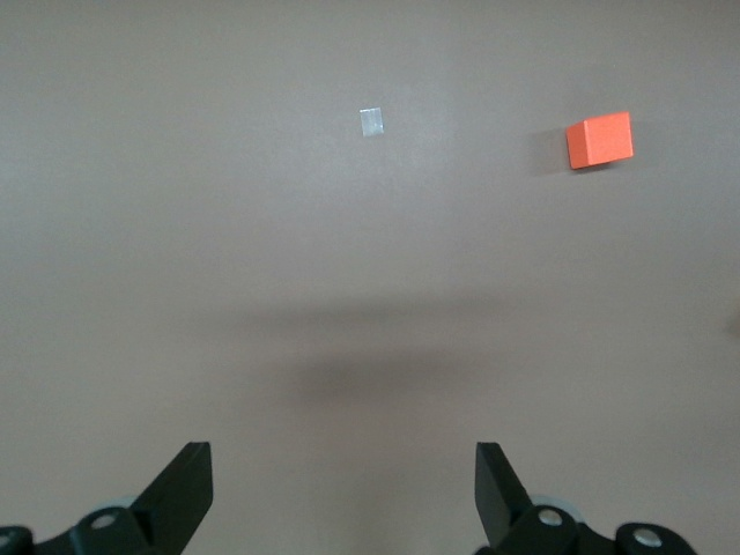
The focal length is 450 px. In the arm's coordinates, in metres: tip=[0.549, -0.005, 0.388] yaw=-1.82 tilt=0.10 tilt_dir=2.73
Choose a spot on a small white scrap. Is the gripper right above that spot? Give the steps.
Small white scrap: pixel (371, 116)
Where the gripper would land: (370, 274)
Error right in the picture: about 0.006 m
Error up in the picture: about 0.187 m
Picture right, in the arm's axes = (cos(yaw), sin(yaw)) = (cos(-1.82), sin(-1.82)) = (-0.247, -0.969)
Picture up, in the arm's axes = (-sin(yaw), cos(yaw)) = (0.969, -0.247)
Move = error right * picture right + error up * picture up = 0.006 * (-0.247, -0.969) + 0.187 * (0.969, -0.247) = (0.180, -0.052) m
Goal = tip + move = (0.549, -0.005) + (0.180, -0.052) = (0.729, -0.057) m
Distance to move = sqrt(0.180^2 + (-0.052)^2) = 0.187 m
Lined up (within 0.02 m)? 0.187 >= 0.02, so no
